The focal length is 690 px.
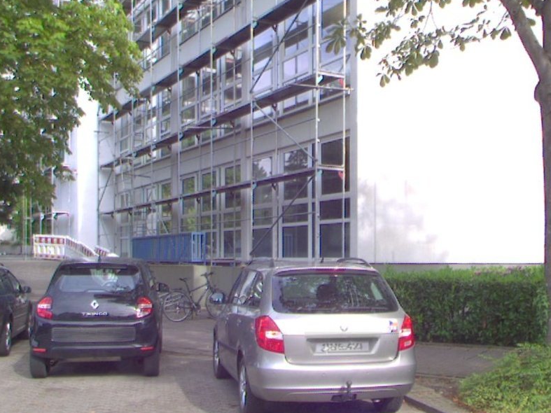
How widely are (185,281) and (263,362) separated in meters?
14.1

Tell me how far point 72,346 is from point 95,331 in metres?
0.32

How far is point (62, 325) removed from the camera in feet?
28.3

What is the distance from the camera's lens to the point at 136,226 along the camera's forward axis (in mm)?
26196

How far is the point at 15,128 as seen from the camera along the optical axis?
1710cm

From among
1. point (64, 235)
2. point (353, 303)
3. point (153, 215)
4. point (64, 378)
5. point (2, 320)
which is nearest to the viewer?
point (353, 303)

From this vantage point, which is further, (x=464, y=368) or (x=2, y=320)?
(x=2, y=320)

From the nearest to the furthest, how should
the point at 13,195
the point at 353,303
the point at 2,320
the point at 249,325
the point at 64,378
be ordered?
1. the point at 249,325
2. the point at 353,303
3. the point at 64,378
4. the point at 2,320
5. the point at 13,195

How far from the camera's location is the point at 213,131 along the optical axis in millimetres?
23158

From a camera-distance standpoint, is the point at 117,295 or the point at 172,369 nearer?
the point at 117,295

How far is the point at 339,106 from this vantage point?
16.1 m

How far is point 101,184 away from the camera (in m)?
31.1

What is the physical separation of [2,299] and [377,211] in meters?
8.23

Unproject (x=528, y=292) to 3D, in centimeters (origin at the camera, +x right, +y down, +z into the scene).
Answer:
(402, 132, 1074)

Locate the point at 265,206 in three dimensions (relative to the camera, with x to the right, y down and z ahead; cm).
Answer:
(-26, 2, 1924)

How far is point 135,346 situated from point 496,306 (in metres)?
5.93

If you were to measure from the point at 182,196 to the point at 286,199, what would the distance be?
5.12 meters

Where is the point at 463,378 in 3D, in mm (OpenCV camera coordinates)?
(2432, 2136, 8719)

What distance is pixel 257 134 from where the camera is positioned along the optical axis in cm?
1964

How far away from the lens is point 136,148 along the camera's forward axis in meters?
26.4

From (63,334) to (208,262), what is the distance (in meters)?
13.6

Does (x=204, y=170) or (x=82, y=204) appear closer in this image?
(x=204, y=170)

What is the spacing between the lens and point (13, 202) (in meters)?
22.4
